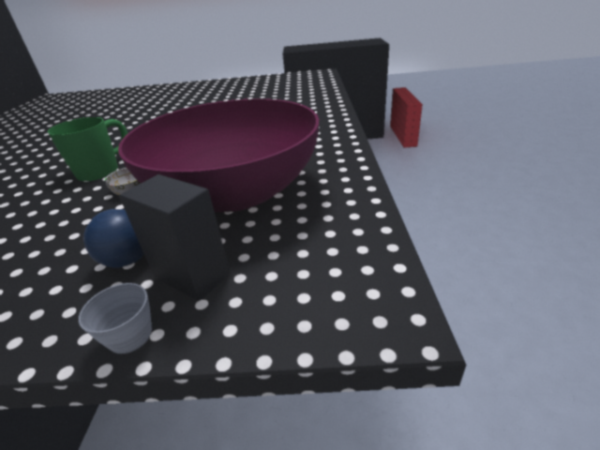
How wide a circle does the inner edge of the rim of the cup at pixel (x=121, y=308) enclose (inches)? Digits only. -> 1.7
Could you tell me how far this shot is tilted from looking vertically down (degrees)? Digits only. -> 55
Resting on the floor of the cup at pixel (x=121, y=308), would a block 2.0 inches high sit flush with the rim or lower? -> no
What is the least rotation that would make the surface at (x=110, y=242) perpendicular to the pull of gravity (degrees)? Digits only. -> 63
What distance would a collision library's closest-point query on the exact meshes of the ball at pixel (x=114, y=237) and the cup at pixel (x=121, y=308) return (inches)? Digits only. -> 2.0
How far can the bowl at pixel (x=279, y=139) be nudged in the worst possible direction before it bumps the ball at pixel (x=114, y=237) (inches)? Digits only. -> 1.1
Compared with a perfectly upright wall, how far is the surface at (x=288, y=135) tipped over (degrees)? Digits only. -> 34
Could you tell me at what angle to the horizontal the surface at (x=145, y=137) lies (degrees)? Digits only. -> 79
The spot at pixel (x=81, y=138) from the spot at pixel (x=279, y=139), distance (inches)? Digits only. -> 10.7
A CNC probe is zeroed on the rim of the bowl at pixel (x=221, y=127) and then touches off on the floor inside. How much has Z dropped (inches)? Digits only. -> 3.3
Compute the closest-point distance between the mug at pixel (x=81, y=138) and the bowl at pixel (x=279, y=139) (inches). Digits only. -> 4.0
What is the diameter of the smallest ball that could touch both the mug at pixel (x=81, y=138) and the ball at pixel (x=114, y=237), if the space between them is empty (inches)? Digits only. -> 7.8
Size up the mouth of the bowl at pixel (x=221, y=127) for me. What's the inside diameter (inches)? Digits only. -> 8.6
